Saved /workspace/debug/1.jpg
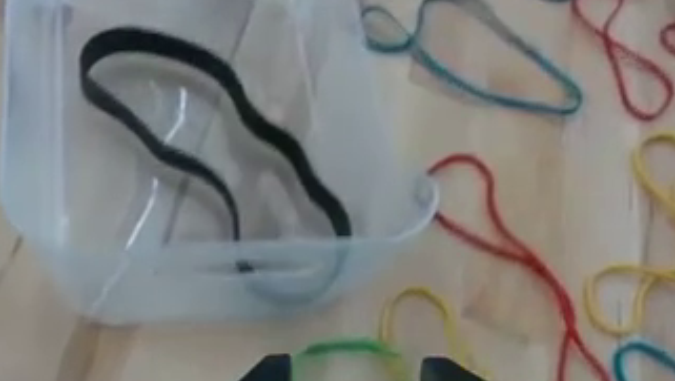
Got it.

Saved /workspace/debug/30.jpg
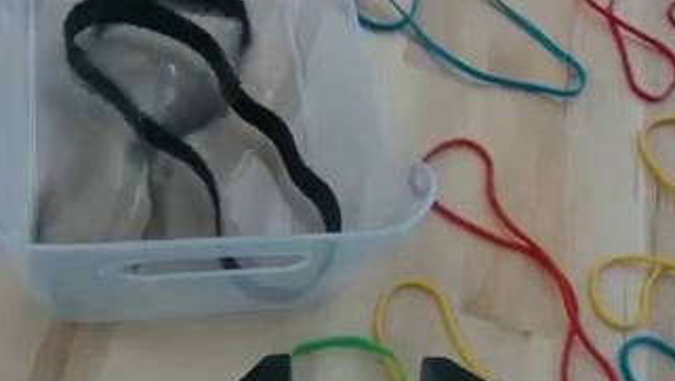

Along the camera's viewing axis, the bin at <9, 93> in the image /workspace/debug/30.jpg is 0.28 metres out.
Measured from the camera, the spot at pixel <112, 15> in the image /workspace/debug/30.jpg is 0.29 metres away.
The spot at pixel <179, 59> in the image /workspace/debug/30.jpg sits 0.31 metres from the camera.
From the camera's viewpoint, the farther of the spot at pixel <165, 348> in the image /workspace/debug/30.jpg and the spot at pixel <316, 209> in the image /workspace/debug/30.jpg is the spot at pixel <316, 209> in the image /workspace/debug/30.jpg.
